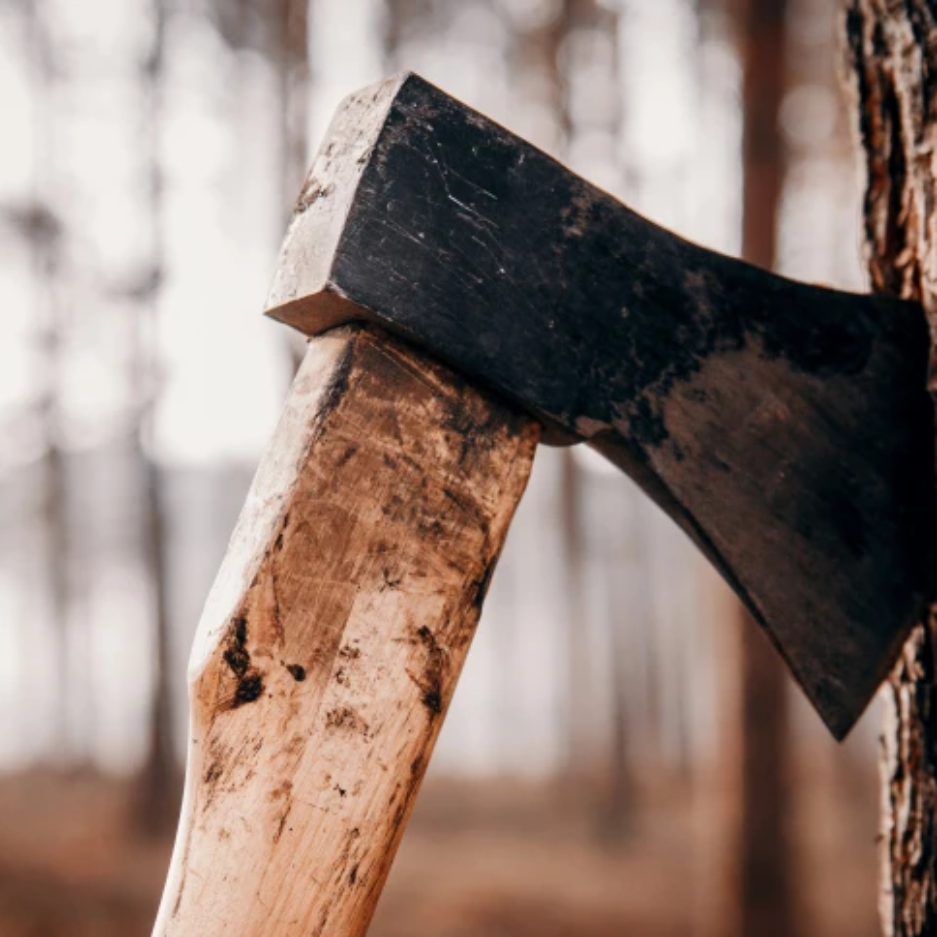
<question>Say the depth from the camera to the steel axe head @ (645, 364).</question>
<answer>Maybe 248 millimeters.</answer>
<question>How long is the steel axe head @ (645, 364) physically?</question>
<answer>Around 160 millimeters long.</answer>
